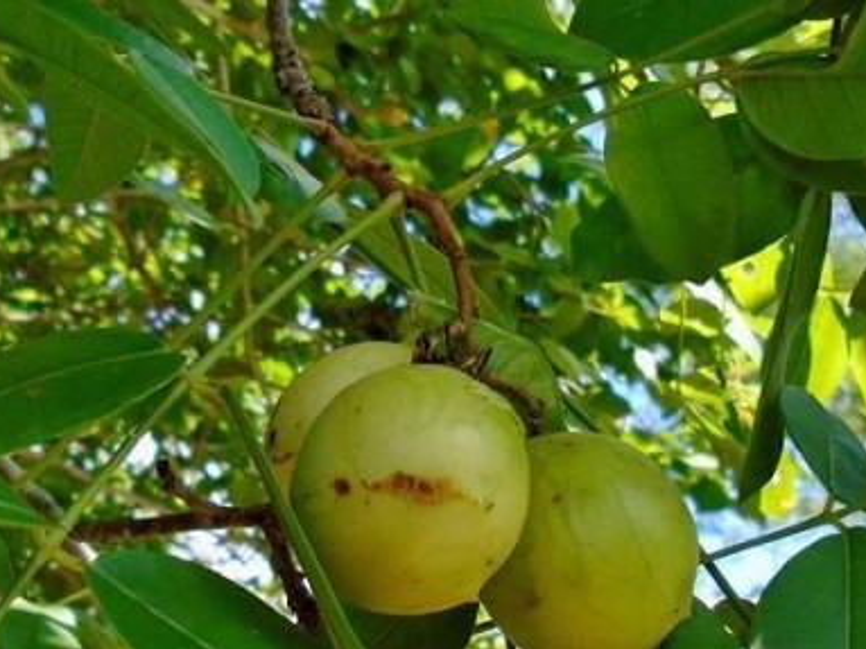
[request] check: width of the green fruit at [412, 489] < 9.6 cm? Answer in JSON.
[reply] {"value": true}
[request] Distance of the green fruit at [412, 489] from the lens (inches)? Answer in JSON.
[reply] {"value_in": 17}
